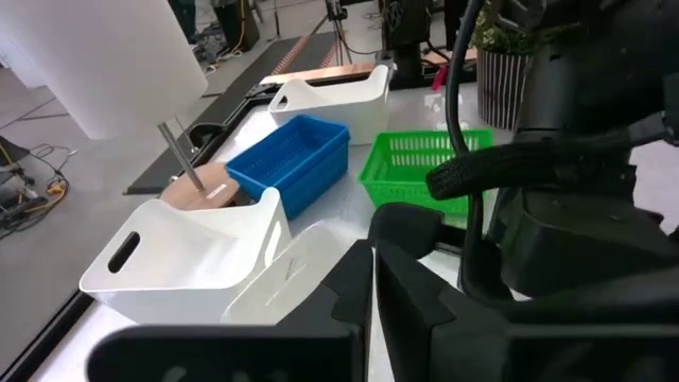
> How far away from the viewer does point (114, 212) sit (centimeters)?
212.1 cm
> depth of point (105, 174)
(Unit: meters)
2.545 m
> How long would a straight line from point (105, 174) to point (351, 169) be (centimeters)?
268.8 cm
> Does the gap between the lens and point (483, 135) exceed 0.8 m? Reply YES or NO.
NO
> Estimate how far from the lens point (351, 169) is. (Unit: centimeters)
53.8 cm
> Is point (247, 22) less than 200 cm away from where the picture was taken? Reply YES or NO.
NO
